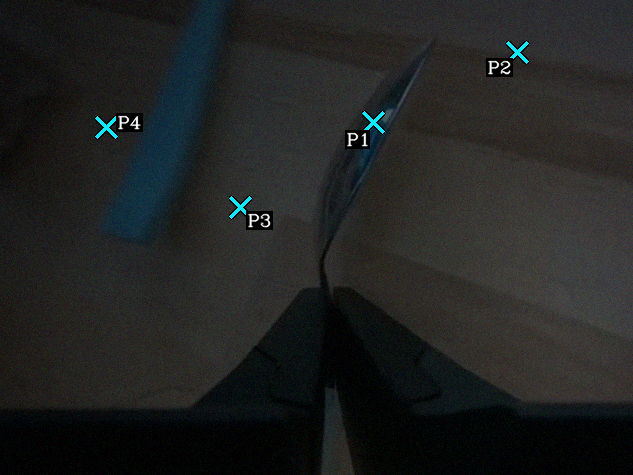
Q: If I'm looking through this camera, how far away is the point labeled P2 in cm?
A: 11.4 cm
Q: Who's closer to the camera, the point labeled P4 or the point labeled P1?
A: The point labeled P1
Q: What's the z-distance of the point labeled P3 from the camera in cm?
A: 12.7 cm
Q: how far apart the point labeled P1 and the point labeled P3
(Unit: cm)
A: 4.3 cm
